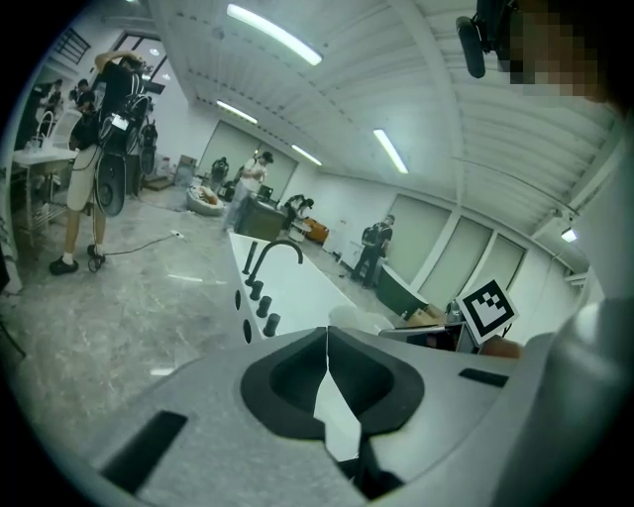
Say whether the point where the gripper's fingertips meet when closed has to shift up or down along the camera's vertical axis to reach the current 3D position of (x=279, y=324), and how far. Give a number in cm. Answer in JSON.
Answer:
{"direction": "down", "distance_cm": 50.5}

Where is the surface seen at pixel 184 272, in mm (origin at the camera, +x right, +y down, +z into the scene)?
(-1314, 177, 1148)

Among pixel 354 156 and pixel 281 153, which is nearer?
pixel 354 156

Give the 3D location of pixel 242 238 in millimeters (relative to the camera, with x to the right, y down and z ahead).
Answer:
(-655, -136, 1157)

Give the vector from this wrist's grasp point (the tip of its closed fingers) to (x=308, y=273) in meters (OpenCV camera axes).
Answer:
(-0.123, 0.123, 1.247)

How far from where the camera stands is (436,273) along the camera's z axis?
2919 mm

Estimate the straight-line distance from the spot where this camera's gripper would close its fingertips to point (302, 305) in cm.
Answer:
126.1

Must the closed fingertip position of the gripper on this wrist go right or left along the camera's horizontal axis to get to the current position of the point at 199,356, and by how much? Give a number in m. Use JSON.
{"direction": "left", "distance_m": 0.746}

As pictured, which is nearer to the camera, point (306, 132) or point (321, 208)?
point (306, 132)

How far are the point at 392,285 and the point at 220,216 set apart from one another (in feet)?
13.022

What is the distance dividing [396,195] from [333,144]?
2.212m

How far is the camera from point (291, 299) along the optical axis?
1.388 metres

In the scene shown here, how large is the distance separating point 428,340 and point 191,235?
8.487ft

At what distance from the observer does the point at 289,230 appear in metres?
4.144

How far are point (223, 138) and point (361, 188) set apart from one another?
505.5cm

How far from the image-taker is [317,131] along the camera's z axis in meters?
3.115

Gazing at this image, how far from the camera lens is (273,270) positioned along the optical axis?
143.3 centimetres

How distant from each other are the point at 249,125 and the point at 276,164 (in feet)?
5.838

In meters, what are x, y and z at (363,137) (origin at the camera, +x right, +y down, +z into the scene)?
(0.881, -2.480, 2.626)

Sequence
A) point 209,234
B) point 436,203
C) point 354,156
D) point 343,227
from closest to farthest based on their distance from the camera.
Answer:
point 209,234 → point 436,203 → point 354,156 → point 343,227

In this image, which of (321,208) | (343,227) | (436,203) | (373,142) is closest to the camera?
(373,142)

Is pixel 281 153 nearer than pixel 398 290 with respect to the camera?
No

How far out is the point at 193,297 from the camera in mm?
997

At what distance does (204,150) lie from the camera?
3.691 meters

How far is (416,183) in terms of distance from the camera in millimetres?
3165

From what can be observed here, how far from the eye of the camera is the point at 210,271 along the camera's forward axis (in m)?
1.383

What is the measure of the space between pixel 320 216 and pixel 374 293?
3.390 m
